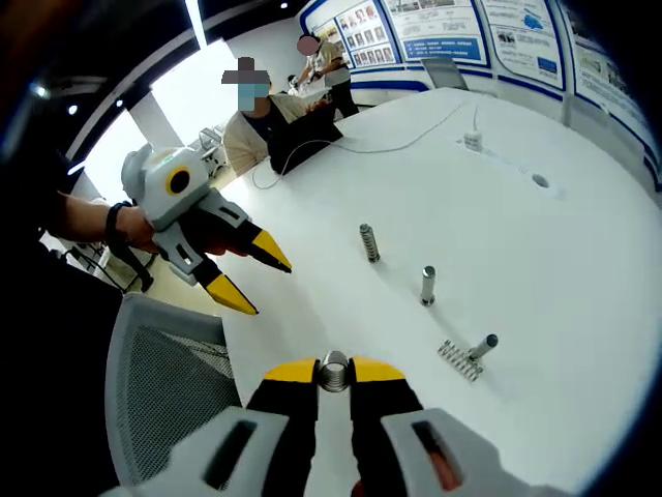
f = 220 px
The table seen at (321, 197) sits 40.4 centimetres from the camera.
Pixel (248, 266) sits 34.9 centimetres from the camera.
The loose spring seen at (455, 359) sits 17.0 centimetres from the camera.
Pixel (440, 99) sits 61.8 centimetres from the camera.
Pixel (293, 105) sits 72.7 centimetres from the camera.
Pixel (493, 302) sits 18.6 centimetres from the camera.
